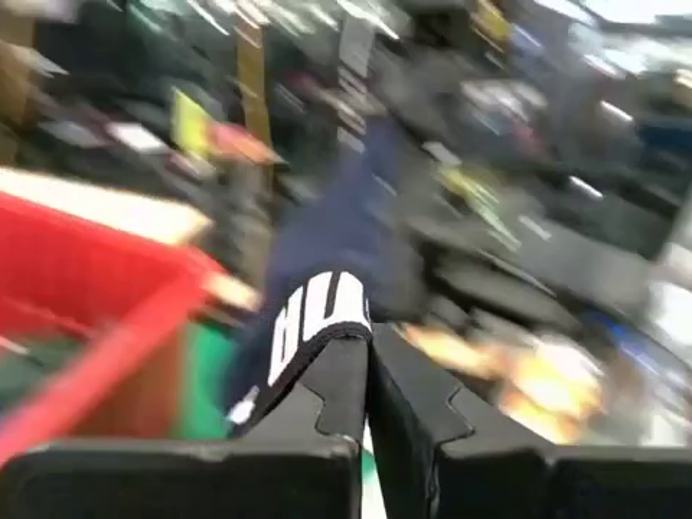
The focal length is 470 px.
The distance between the lens and the spot at pixel (541, 300) is 91.8cm.
The distance between the lens and the spot at pixel (43, 114) is 221.5cm.
The distance between the lens and the spot at pixel (616, 488) is 3.6cm.
The distance between the lens and the spot at pixel (58, 389) is 28.4cm.
The distance between the lens and the spot at pixel (303, 426) is 6.1cm.
The distance between the lens and the spot at pixel (485, 270) is 98.3cm.
